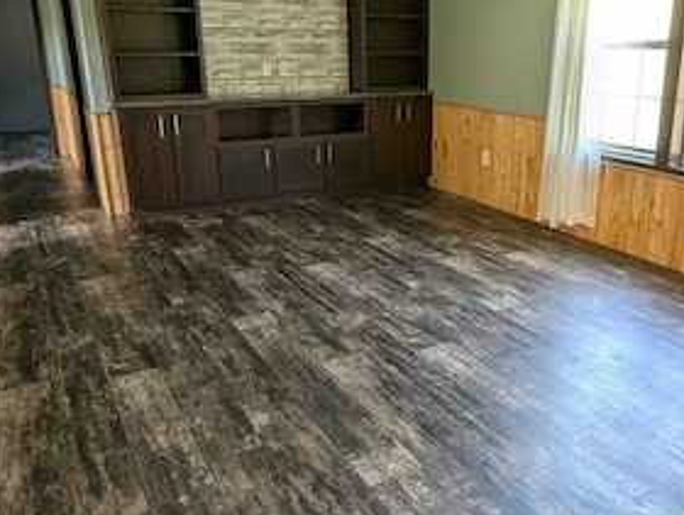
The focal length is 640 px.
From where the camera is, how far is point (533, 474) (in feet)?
6.92

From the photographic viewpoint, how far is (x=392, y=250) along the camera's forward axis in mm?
4360

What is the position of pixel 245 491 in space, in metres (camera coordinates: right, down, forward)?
(-0.29, 0.75, 2.14)

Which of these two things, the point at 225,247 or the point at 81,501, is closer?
the point at 81,501

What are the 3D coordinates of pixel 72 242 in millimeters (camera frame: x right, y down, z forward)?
(-1823, -116, 4721)

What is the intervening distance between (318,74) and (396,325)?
10.9 ft

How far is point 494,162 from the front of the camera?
528 cm

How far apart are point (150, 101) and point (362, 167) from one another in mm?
1879

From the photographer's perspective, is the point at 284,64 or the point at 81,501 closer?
the point at 81,501

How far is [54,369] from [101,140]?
281cm

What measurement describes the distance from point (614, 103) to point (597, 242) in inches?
38.1

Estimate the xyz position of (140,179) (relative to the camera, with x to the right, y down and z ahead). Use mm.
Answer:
(-1527, -627, 5244)

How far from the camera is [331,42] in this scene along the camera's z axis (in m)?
5.81

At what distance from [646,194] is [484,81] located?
74.3 inches

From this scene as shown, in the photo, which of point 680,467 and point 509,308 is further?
point 509,308

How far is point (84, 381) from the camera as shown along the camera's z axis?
9.42 feet

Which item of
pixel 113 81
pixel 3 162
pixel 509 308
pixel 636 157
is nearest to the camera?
pixel 509 308

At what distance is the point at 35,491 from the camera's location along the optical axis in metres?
2.23

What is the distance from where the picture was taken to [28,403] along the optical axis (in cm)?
274

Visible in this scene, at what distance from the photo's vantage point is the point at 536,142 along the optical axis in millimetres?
4762

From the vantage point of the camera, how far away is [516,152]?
16.4ft

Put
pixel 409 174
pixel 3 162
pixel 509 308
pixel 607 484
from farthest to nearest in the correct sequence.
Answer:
pixel 3 162
pixel 409 174
pixel 509 308
pixel 607 484

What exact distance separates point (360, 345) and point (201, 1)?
358 centimetres
